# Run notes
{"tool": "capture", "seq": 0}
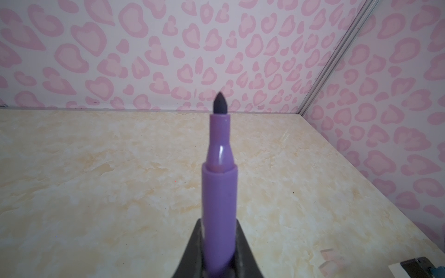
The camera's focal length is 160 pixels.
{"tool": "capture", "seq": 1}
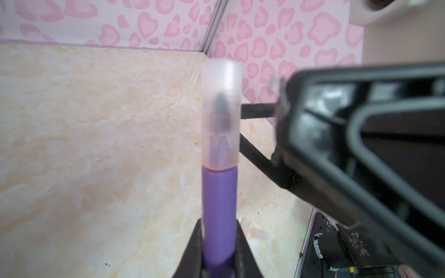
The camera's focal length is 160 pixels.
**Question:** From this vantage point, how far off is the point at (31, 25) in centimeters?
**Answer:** 35.0

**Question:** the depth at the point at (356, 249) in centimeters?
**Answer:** 28.4

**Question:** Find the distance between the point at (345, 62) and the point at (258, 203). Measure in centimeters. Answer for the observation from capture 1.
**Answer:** 49.1

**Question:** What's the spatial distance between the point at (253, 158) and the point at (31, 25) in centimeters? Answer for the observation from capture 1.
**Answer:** 56.2

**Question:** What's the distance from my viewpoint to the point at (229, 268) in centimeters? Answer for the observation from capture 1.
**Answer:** 6.2

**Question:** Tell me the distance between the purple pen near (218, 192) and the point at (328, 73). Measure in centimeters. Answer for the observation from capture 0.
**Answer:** 89.6

